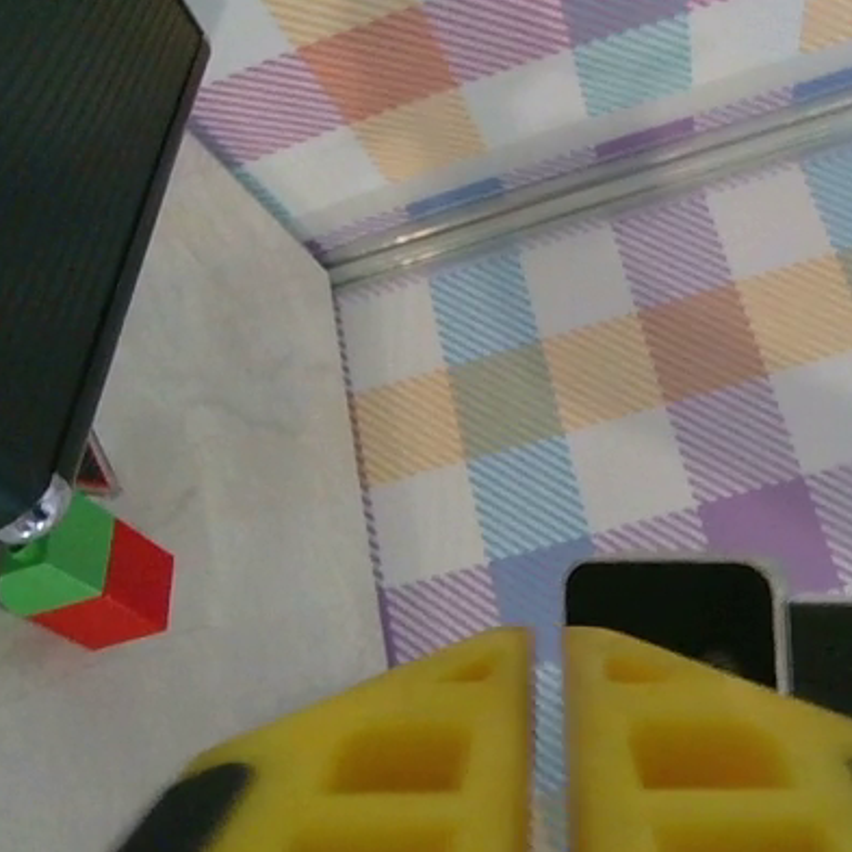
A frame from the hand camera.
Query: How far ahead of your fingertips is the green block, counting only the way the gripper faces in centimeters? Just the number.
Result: 15.0
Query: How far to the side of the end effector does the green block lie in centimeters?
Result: left: 15.8
